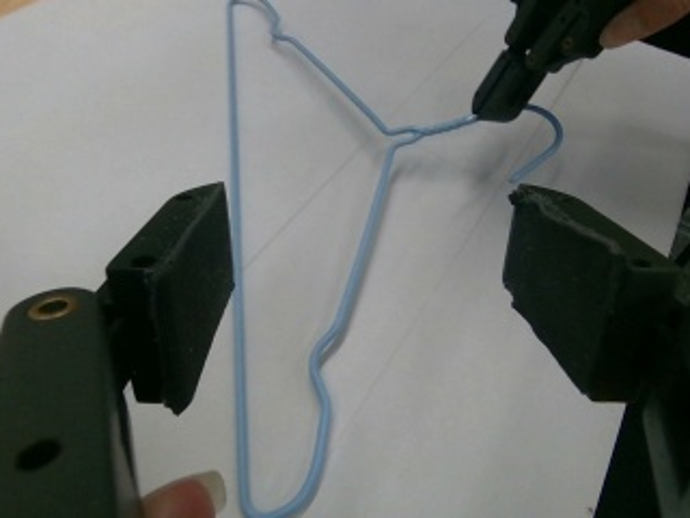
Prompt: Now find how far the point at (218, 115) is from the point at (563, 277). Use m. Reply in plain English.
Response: Straight-line distance, the point at (563, 277) to the point at (218, 115): 0.281 metres.

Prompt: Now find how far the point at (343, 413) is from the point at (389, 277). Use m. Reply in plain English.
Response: Straight-line distance, the point at (389, 277) to the point at (343, 413): 0.080 metres.

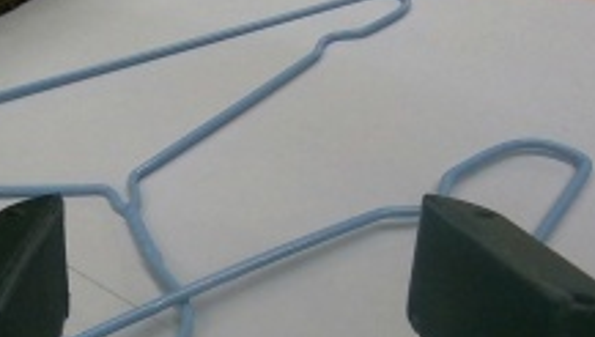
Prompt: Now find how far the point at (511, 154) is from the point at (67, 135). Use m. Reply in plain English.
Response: Straight-line distance, the point at (67, 135) to the point at (511, 154): 0.201 metres.

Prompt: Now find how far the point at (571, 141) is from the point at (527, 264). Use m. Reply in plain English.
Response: Straight-line distance, the point at (527, 264) to the point at (571, 141): 0.212 metres.

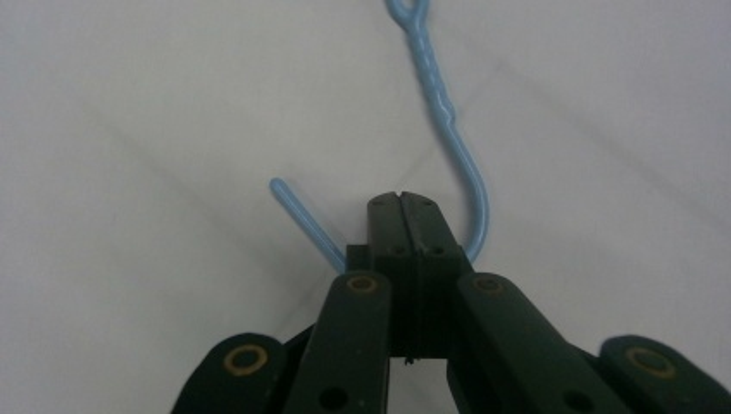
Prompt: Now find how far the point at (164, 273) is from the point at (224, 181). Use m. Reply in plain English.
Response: Straight-line distance, the point at (224, 181) to the point at (164, 273): 0.033 metres.

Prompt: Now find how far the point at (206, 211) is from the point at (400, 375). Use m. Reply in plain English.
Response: Straight-line distance, the point at (400, 375) to the point at (206, 211): 0.075 metres.

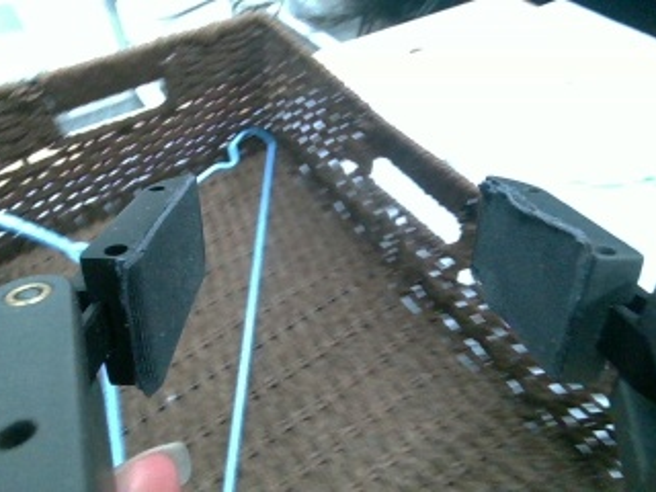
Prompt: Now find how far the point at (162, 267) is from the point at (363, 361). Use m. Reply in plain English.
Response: Straight-line distance, the point at (363, 361) to the point at (162, 267): 0.218 metres.

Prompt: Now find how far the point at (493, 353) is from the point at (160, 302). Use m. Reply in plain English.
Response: Straight-line distance, the point at (160, 302) to the point at (493, 353): 0.236 metres.

